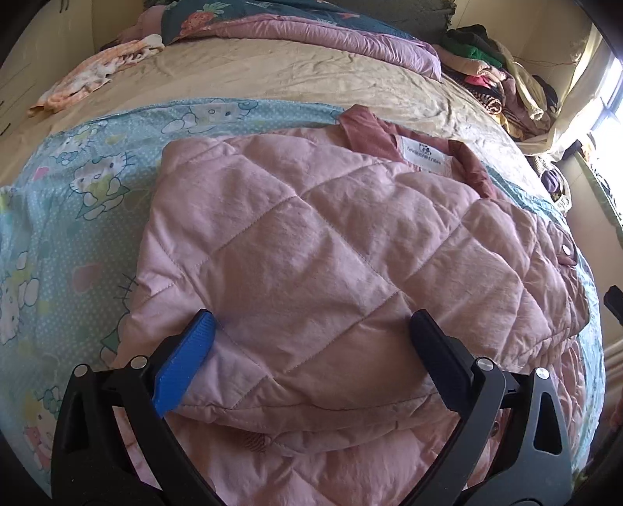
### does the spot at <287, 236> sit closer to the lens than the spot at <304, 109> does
Yes

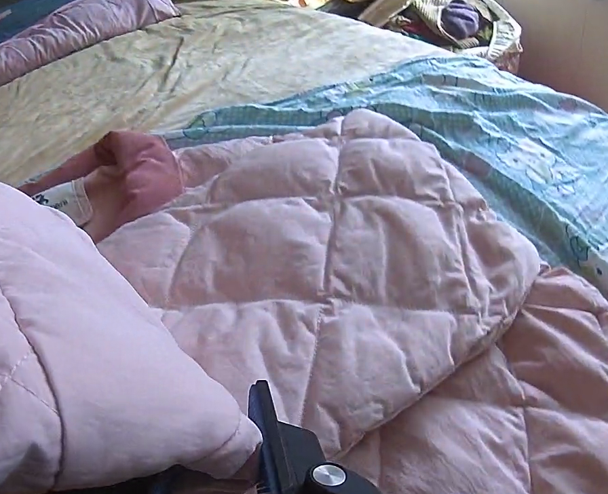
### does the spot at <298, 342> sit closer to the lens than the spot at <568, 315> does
Yes

